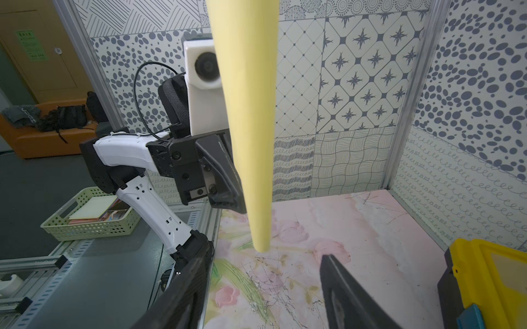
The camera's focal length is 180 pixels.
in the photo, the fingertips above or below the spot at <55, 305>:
Above
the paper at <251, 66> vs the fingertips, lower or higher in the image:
Higher
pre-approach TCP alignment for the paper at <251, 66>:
Left by 0 cm; up by 9 cm
